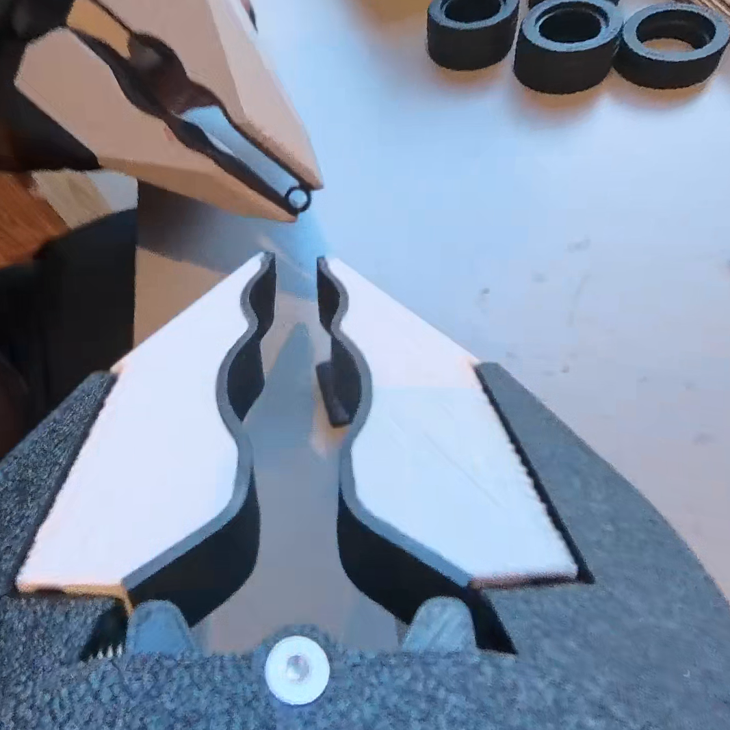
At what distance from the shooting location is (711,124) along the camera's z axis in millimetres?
242

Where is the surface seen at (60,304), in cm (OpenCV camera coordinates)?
(-21.2, -4.4, 35.0)

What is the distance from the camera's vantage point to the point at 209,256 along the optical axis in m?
0.240

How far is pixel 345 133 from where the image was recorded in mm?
264

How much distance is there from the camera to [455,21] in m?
0.281

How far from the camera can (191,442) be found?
0.261 ft

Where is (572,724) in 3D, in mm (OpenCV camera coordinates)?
(17, 31, 54)

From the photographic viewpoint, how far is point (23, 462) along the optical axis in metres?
0.074

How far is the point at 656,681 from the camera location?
6.2cm

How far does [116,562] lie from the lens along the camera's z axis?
0.210 feet

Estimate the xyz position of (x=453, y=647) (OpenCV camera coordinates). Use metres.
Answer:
(0.008, 0.028, 0.061)

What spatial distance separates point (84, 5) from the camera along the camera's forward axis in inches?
6.35
